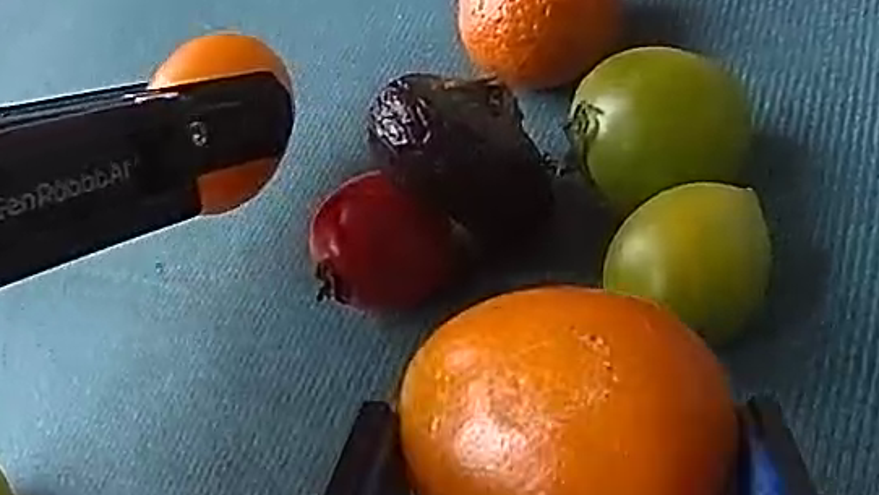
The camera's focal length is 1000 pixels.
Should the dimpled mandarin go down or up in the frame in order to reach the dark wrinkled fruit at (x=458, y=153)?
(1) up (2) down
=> 2
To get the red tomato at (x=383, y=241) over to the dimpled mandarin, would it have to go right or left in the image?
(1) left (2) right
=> 2
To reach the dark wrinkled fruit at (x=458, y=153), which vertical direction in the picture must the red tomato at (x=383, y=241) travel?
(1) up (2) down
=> 1
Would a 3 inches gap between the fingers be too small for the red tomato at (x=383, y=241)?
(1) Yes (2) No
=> 2
